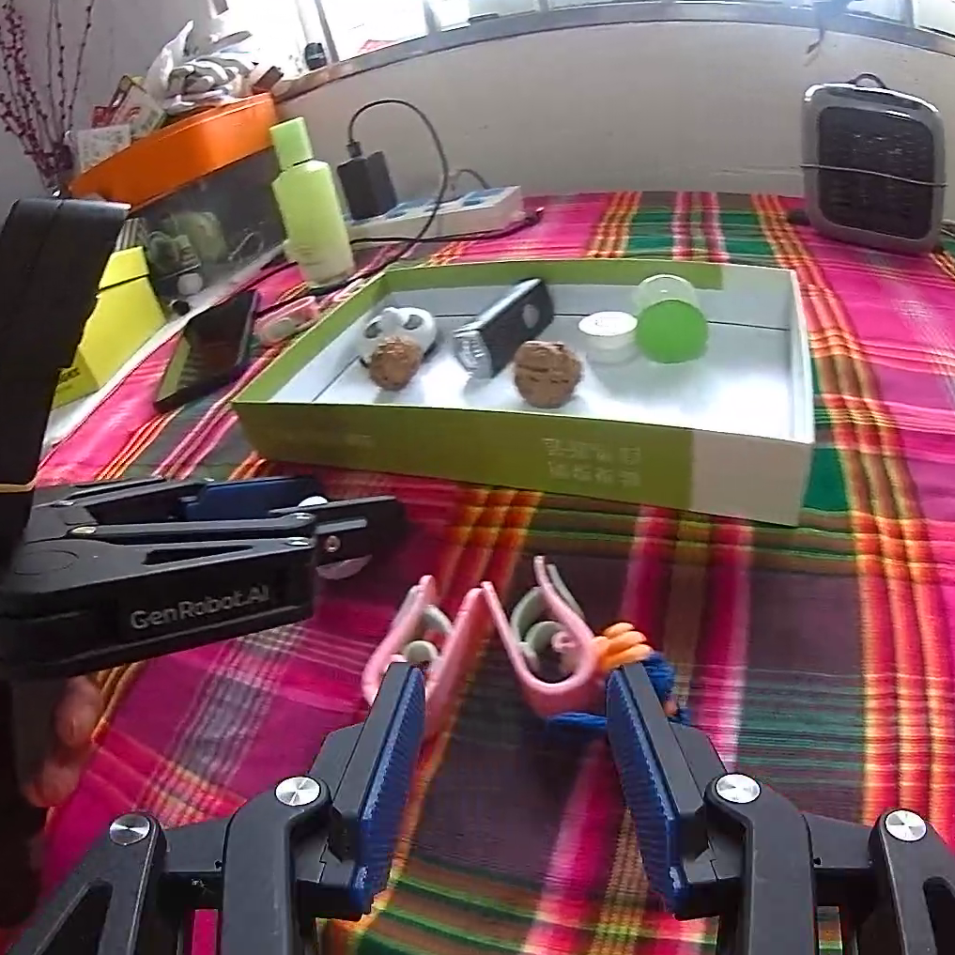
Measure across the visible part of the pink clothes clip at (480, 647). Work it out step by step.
Physical span ≈ 6.1 cm
Edge pixels: (365, 668), (589, 629)
Span in the image = √((589 − 365)² + (668 − 629)²) = 227 px
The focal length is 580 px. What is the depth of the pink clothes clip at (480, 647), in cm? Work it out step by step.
Distance = focal length × physical span ÷ span in the image = 580 × 6.1 ÷ 227 = 15.6 cm
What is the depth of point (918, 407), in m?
0.21
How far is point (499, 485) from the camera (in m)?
0.22
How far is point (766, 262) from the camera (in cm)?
34.0
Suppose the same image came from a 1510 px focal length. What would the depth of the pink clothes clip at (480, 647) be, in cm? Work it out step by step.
Distance = focal length × physical span ÷ span in the image = 1510 × 6.1 ÷ 227 = 40.6 cm
